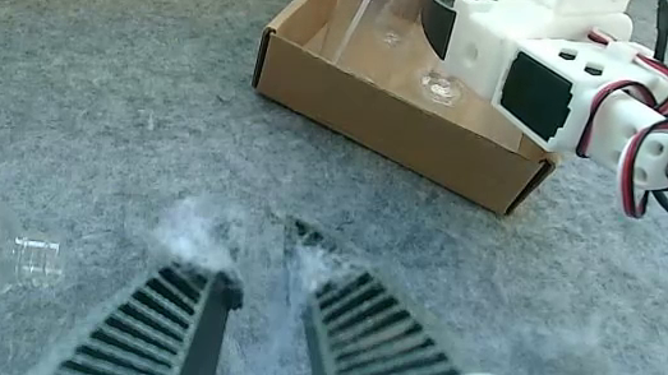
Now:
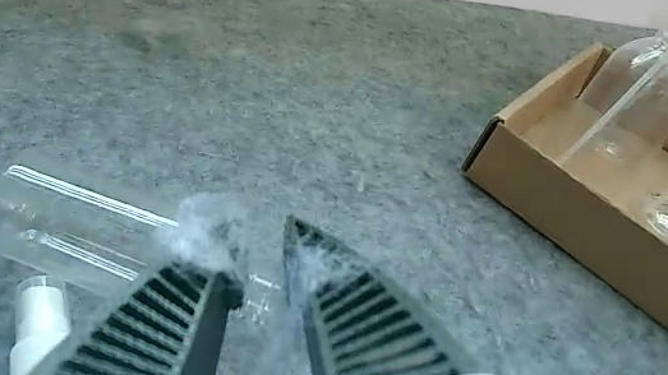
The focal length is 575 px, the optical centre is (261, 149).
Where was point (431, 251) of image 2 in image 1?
[229, 172]
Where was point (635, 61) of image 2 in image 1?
out of view
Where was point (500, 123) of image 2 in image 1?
[272, 33]
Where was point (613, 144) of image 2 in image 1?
[392, 35]
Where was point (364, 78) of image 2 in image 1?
[148, 15]
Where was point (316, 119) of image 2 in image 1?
[98, 66]
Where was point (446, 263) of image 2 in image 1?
[245, 179]
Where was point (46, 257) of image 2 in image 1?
out of view
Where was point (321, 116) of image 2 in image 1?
[104, 62]
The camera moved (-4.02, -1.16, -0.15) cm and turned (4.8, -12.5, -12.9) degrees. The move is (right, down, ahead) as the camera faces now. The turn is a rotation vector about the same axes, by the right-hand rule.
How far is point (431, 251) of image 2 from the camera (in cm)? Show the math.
Same point in image 1: (229, 172)
Lens distortion: small
Corrected for the turn = (229, 172) rotated by (-4.8, 12.5, 12.9) degrees = (345, 227)
Shift in x = 345 - 431 = -86 px
Pixels from centre = 345 - 261 = 84 px
Depth = (focal length × move right - pixels from centre × move ahead) / shift = (575 × (-4.02) - 84 × (-0.15)) / (-86) = (-2311.5 - (-12.6)) / (-86) = -2298.9 / (-86) = 26.7 cm
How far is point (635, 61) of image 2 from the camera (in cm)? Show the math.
Same point in image 1: out of view, so can't triangulate
Estimated depth ≈ 25.9 cm
